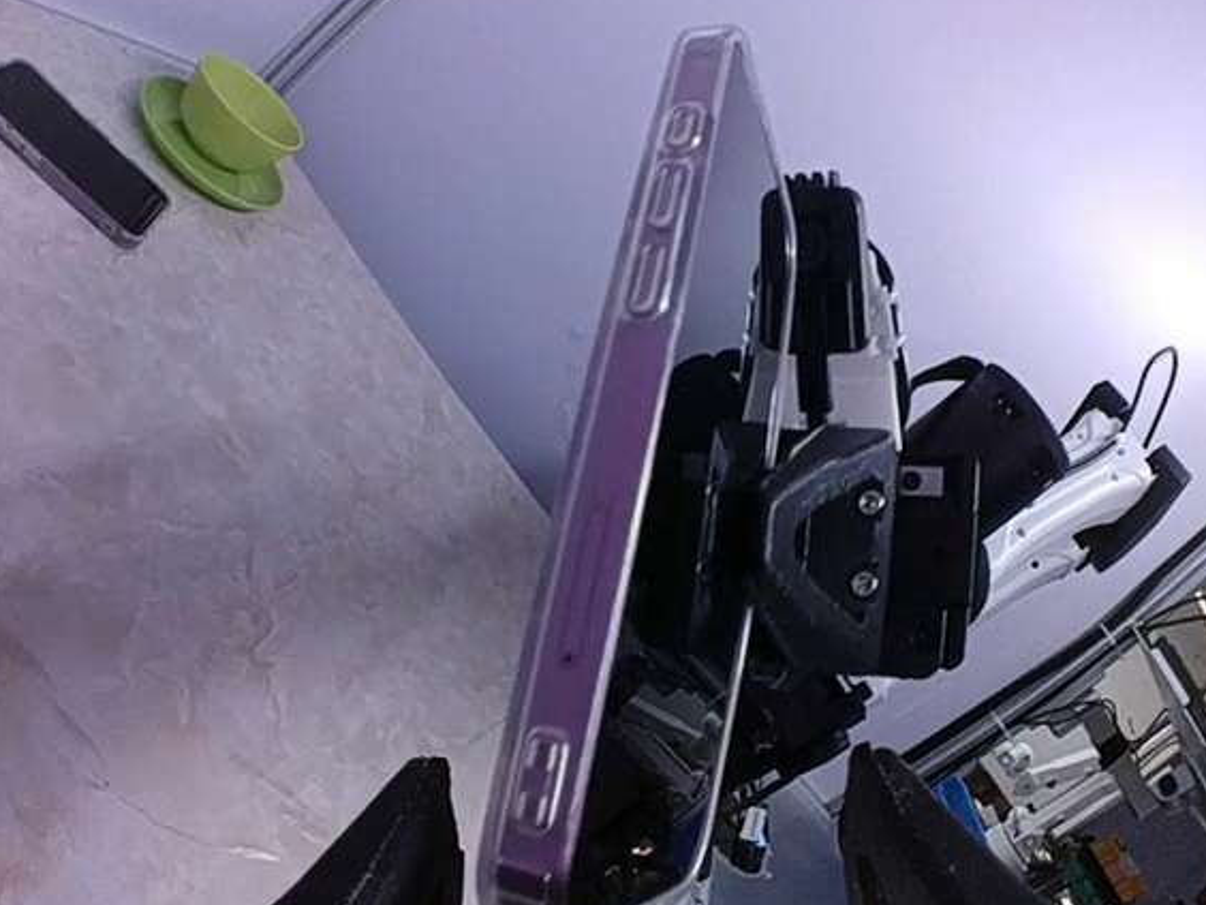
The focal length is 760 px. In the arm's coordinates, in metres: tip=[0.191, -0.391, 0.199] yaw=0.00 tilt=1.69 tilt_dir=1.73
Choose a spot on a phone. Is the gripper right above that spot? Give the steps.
Phone: pixel (67, 159)
Where the gripper would land: (651, 790)
Error right in the picture ~ -0.311 m
Error up in the picture ~ 0.271 m
Picture right, in the arm's axes = (cos(yaw), sin(yaw)) = (cos(0.00), sin(0.00)) = (1.000, 0.000)
Picture up, in the arm's axes = (-sin(yaw), cos(yaw)) = (0.000, 1.000)
Move = error right * picture right + error up * picture up = -0.311 * (1.000, 0.000) + 0.271 * (0.000, 1.000) = (-0.311, 0.271) m
Target = tip + move = (0.191, -0.391) + (-0.311, 0.271) = (-0.120, -0.120) m
Distance to move = sqrt((-0.311)**2 + 0.271**2) = 0.413 m
Lined up (within 0.02 m)? 0.413 >= 0.02, so no
